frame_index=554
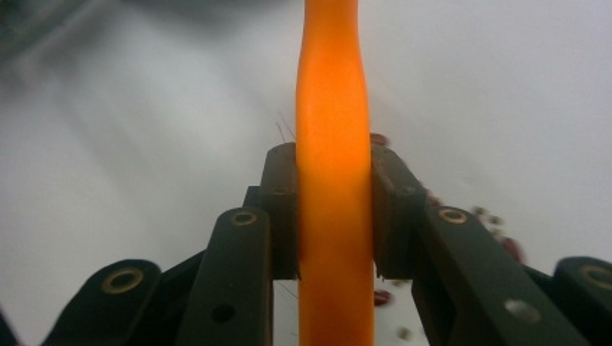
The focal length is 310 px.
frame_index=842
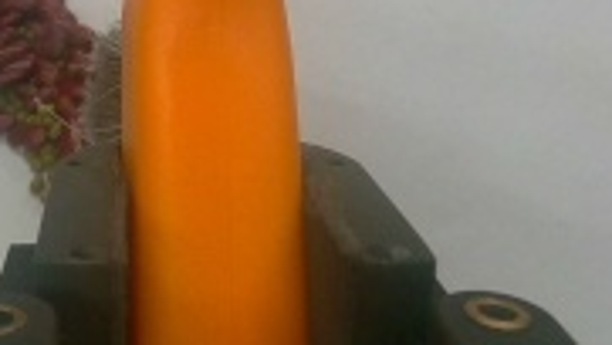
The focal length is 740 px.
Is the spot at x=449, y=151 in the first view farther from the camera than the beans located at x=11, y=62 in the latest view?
No.
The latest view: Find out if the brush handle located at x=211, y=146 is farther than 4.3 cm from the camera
Yes.
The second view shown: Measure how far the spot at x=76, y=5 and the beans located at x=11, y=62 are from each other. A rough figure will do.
About 3 cm.
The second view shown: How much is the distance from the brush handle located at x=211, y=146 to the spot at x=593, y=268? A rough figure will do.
About 15 cm.
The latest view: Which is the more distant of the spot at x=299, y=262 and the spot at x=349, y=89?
The spot at x=349, y=89.
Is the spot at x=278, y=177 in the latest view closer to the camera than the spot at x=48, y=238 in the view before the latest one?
Yes.
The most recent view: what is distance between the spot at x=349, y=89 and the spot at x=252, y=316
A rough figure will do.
About 15 cm.
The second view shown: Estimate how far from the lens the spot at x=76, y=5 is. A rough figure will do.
About 24 cm.
